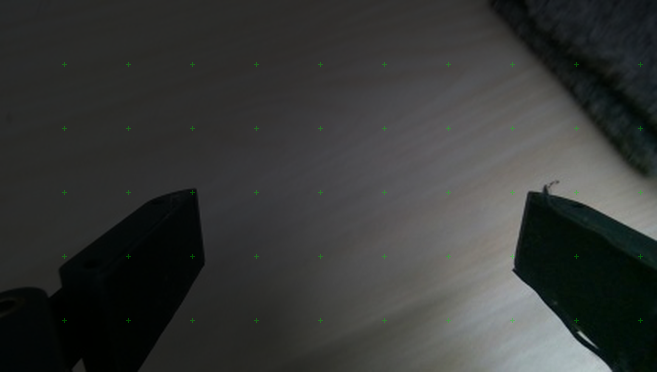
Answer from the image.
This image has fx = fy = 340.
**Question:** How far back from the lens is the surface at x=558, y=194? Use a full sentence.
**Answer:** The z-distance from the camera to the surface at x=558, y=194 is 135 mm.

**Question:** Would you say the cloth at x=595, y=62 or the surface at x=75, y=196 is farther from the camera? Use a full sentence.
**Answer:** Checking the cloth at x=595, y=62 against the surface at x=75, y=196, the farther from the camera turns out to be the cloth at x=595, y=62.

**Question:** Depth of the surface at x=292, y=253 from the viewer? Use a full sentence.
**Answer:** Judging by eye, the surface at x=292, y=253 is 126 mm from the camera.

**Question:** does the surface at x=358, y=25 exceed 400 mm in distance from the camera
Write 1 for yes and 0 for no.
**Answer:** 0

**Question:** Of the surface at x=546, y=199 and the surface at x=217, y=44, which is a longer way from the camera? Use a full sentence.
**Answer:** Measured from the camera, the farther of the surface at x=546, y=199 and the surface at x=217, y=44 is the surface at x=217, y=44.

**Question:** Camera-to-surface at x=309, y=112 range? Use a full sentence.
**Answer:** From where the picture was taken, the surface at x=309, y=112 is about 155 mm away.

